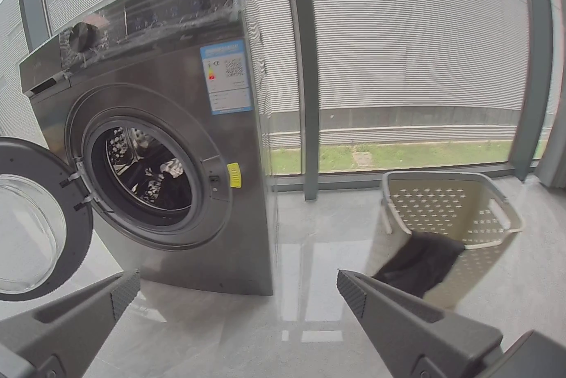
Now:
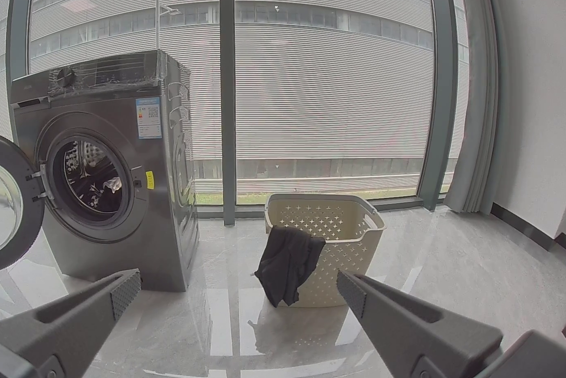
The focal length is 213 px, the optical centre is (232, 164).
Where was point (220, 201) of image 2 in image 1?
[299, 168]
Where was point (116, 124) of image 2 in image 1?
[172, 94]
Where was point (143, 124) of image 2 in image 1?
[217, 90]
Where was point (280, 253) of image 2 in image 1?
[415, 265]
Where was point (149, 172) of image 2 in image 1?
[232, 165]
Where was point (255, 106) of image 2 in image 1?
[339, 51]
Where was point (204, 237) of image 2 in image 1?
[284, 217]
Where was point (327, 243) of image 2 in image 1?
[466, 248]
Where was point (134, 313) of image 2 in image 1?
[213, 323]
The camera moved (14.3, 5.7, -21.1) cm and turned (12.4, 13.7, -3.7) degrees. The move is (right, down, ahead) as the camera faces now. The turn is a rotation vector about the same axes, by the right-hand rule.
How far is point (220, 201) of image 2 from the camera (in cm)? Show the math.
Match in image 1: (299, 168)
Lens distortion: small
Corrected for the turn = (299, 168) rotated by (-12.4, -13.7, 3.7) degrees = (245, 217)
Disparity in x = 245 - 220 = 25 px
Pixels from centre = 245 - 232 = 13 px
Depth = (focal length * move right - pixels from centre * move ahead) / disparity = (213 * 14.3 - 13 * (-21.1)) / 25 = (3045.9 - (-274.3)) / 25 = 3320.2 / 25 = 132.8 cm
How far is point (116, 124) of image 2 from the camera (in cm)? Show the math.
Match in image 1: (172, 94)
Lens distortion: too large to triangulate
Depth: about 55.0 cm
